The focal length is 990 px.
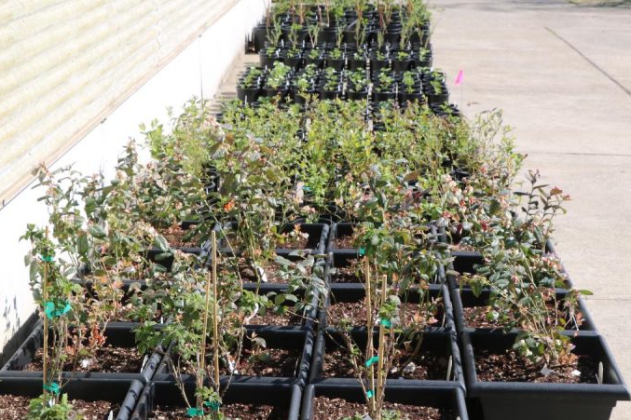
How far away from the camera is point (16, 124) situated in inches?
142

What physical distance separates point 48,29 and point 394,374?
6.35ft

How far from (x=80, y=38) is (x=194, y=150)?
82 centimetres

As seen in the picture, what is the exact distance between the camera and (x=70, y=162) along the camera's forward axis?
422 cm

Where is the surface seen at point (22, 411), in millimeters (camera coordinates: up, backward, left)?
(-634, -3092, 921)

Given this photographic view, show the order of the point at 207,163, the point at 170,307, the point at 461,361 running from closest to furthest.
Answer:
1. the point at 170,307
2. the point at 461,361
3. the point at 207,163

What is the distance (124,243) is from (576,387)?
1.64 meters

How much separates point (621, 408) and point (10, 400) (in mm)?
2221

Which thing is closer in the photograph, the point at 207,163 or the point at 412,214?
the point at 412,214

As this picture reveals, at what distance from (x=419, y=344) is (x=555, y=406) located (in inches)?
21.7

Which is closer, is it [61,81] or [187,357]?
[187,357]

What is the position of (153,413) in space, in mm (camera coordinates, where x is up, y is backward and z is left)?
(-652, -3159, 520)

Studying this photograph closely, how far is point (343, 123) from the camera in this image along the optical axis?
570 centimetres

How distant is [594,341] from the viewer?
11.5 ft

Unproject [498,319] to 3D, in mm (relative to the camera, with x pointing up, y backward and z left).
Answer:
(-399, -3587, -662)

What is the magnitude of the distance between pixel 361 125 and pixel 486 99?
387 centimetres

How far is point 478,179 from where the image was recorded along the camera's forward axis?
15.0 feet

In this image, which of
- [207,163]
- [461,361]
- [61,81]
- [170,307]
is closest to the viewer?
[170,307]

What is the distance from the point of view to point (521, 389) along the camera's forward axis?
10.3ft

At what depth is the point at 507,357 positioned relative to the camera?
11.6ft

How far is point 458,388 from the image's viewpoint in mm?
3194

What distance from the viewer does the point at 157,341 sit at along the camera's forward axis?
9.19 feet
